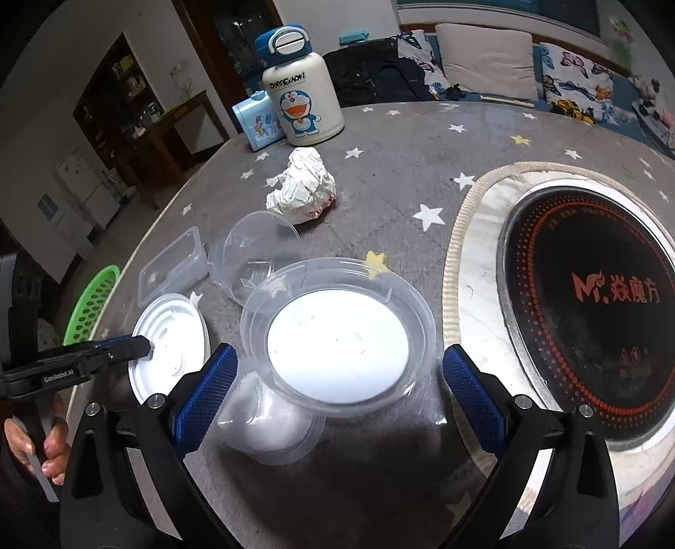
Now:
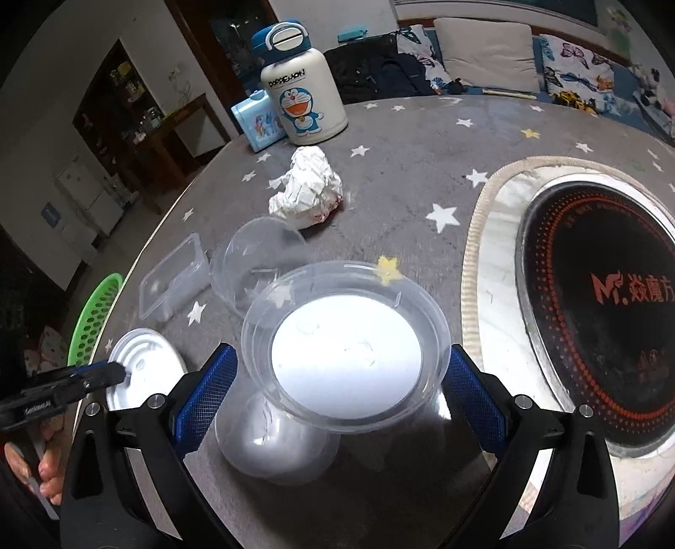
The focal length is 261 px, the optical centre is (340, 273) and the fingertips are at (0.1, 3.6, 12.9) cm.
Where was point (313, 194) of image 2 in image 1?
[308, 192]
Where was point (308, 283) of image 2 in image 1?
[302, 277]
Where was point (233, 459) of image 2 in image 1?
[224, 436]
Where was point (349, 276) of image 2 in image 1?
[341, 272]
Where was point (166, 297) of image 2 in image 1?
[164, 287]
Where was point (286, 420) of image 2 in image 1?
[277, 399]
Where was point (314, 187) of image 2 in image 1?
[309, 185]
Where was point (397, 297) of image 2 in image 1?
[388, 293]
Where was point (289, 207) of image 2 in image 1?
[285, 203]
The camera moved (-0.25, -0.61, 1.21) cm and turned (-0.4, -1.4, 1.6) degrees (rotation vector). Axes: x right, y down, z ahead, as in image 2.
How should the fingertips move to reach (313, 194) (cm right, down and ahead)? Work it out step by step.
Same point in image 1: (308, 192)
Lens distortion: small
With the camera's turn undone = (308, 192) rotated by (0.4, 1.4, -1.6) degrees = (312, 191)
Disparity in y = 191 - 194 = -3 px, too small to triangulate
Estimated depth ≈ 17.7 cm
Right of the camera ≈ -1.9 cm
Down from the camera ≈ -5.5 cm
From the fingertips = (right, down, depth) - fingertips = (-1.9, -5.5, 17.7) - (0.1, 3.6, 12.9) = (-2.0, -9.1, 4.8) cm
Would the fingertips close on that exact spot? no
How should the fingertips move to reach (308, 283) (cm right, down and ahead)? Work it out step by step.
Same point in image 1: (302, 277)
Lens distortion: small
With the camera's turn undone = (302, 277) rotated by (0.4, 1.4, -1.6) degrees = (309, 276)
Disparity in y = 276 - 283 = -7 px, too small to triangulate
Estimated depth ≈ 14.5 cm
Right of the camera = (x - centre x) · depth / focal length = (308 - 340) · 14.5 / 261 = -1.8 cm
Down from the camera = (y - centre y) · depth / focal length = (283 - 273) · 14.5 / 261 = 0.6 cm
From the fingertips = (right, down, depth) - fingertips = (-1.8, 0.6, 14.5) - (0.1, 3.6, 12.9) = (-1.9, -3.0, 1.6) cm
Would the fingertips close on that exact spot? no
